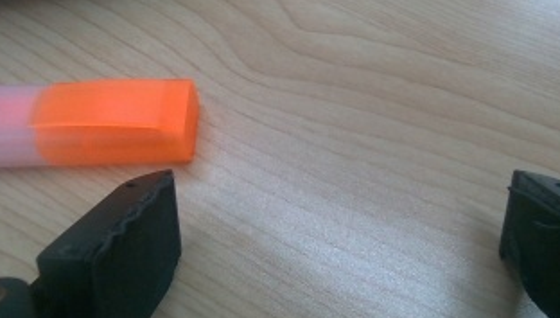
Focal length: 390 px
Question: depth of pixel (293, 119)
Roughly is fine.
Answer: Close to 0.12 m.

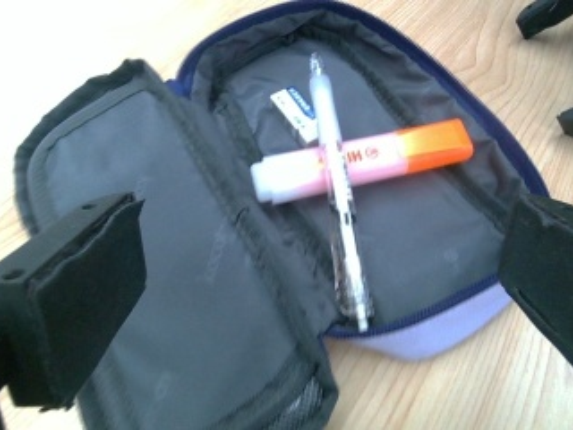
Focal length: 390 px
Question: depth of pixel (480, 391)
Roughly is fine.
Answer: Close to 0.18 m.

